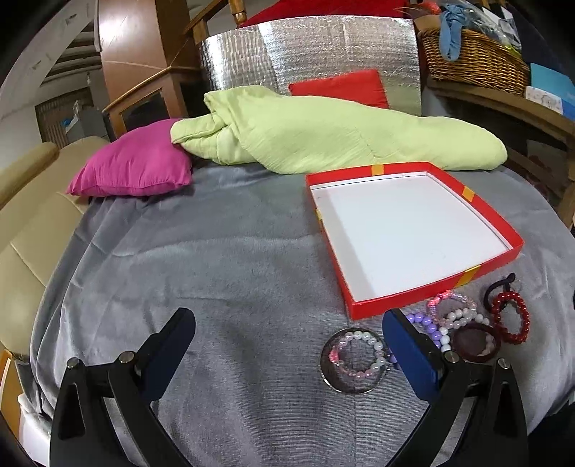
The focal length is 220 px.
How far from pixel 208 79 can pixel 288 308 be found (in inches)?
43.63

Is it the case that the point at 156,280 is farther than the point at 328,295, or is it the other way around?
the point at 156,280

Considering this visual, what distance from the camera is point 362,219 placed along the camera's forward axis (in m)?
0.300

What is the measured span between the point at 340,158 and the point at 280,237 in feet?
0.805

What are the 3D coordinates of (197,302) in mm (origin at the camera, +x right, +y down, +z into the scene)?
(-108, 67, 243)

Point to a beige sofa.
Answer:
(25,230)

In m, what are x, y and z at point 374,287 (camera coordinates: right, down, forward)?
(0.090, 0.043, 0.213)

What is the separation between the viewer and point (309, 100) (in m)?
0.424

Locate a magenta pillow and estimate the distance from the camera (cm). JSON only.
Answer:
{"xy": [132, 168], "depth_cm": 44.1}

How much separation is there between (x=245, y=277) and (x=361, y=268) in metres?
0.137

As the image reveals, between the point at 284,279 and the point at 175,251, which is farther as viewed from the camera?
the point at 175,251

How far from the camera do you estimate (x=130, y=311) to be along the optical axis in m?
0.248

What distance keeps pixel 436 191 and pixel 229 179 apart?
0.467 metres

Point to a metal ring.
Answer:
[354,353]

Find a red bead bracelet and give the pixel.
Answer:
(510, 317)

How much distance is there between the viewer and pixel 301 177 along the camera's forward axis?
0.451m

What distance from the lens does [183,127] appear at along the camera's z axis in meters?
0.444

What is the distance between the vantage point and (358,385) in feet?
0.487

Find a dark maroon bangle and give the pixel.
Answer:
(474, 340)

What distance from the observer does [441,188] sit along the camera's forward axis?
331mm

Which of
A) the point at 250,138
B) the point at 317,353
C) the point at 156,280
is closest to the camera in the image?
the point at 317,353

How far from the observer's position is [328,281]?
0.239 m

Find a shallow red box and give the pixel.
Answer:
(478,215)
